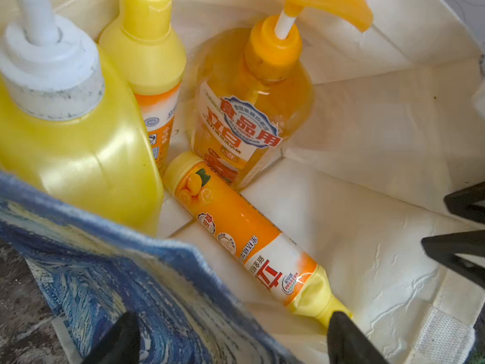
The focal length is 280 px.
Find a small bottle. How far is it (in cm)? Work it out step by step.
Position in the image: (277, 263)
Edge pixels: (239, 262), (273, 225)
Span in the image = sqrt((273 - 239)**2 + (262 - 225)**2) = 50 px
Physical span ~ 5.0 cm
Depth = focal length * physical span / span in the image = 280 * 5.0 / 50 = 28.0 cm
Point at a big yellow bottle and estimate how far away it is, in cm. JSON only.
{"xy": [255, 87], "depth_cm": 21.1}
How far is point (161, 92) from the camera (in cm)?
17.7
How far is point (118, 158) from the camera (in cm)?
14.0
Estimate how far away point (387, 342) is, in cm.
24.8
